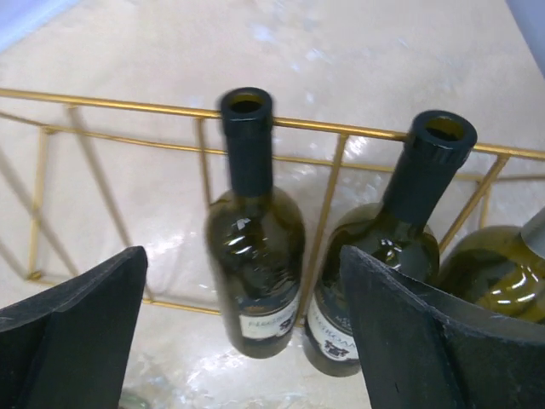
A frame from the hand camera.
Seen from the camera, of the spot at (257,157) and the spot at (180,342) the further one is the spot at (180,342).
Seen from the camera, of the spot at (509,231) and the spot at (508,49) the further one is the spot at (508,49).
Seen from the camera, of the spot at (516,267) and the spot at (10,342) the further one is the spot at (516,267).
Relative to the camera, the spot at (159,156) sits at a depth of 431 millimeters.
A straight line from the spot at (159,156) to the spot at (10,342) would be 391 millimeters long.
